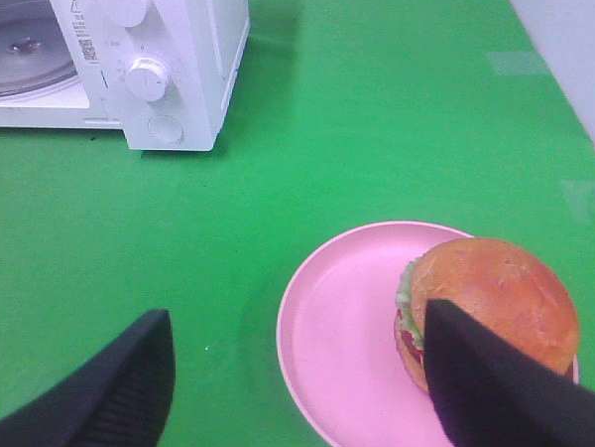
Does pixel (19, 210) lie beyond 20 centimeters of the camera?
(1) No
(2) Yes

2

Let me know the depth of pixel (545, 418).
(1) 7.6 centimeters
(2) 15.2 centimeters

1

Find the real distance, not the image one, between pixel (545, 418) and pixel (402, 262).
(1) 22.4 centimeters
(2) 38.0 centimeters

2

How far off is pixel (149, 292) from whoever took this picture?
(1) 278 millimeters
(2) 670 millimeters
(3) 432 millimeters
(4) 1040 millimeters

3

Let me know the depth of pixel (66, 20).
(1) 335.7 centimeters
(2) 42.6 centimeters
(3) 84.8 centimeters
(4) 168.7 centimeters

2

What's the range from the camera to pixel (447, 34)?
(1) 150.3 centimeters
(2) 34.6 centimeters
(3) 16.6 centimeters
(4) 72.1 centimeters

4

